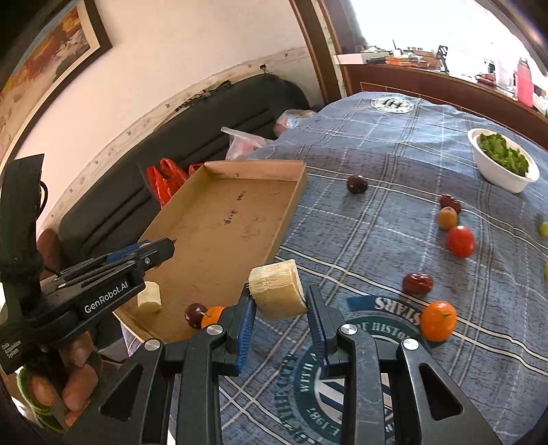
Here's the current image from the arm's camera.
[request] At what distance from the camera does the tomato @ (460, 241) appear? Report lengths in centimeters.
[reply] Roughly 15.5 centimeters
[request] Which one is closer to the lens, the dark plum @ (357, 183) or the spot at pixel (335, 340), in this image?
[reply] The spot at pixel (335, 340)
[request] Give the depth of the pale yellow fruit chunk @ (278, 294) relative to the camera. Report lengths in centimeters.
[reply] Roughly 10.5 centimeters
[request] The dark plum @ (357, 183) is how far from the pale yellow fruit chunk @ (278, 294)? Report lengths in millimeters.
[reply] Roughly 210 millimeters
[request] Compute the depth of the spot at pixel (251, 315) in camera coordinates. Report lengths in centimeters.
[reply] Roughly 9.8 centimeters
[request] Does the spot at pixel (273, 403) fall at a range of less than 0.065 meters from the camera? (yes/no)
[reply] No
